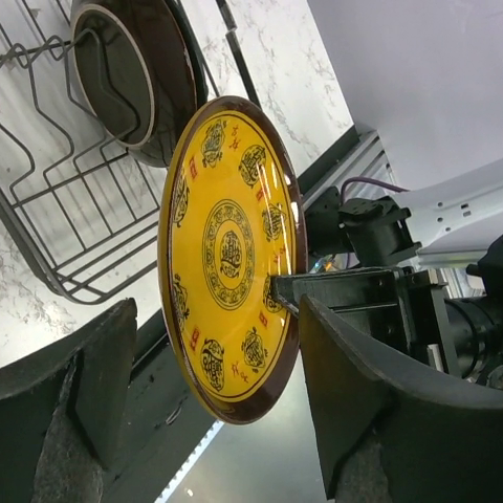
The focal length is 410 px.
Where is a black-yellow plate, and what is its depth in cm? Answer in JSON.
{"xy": [232, 230], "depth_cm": 21.0}
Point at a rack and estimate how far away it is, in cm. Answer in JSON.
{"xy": [73, 199], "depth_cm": 38.2}
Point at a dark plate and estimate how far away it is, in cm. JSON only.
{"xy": [134, 72], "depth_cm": 30.3}
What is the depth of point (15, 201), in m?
0.35
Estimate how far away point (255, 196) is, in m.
0.23
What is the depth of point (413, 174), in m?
0.79
